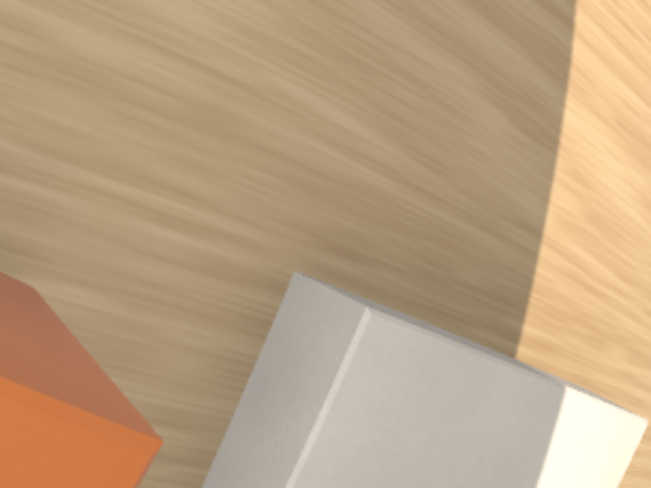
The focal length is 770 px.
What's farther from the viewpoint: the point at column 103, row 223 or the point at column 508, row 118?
point at column 508, row 118
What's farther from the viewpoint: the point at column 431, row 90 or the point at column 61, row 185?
point at column 431, row 90
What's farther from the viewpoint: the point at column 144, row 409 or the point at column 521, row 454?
point at column 521, row 454
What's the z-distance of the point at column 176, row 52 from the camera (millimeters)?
112
